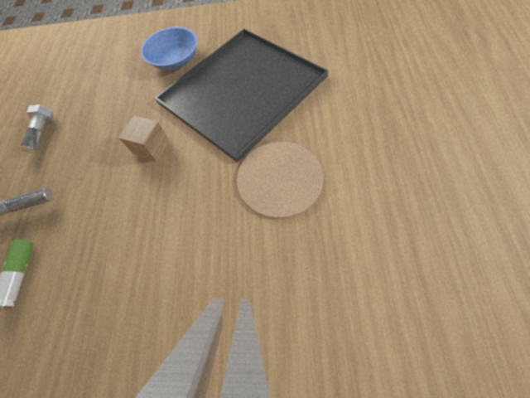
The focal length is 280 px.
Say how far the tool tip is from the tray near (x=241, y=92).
The distance separating the tray from the fingertips is 315 mm.
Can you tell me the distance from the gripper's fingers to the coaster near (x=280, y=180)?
The coaster is located 197 mm from the end effector's fingertips.
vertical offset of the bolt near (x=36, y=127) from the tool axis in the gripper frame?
Relative to where the jaws point in the wrist view, the bolt near (x=36, y=127) is 102 mm up.
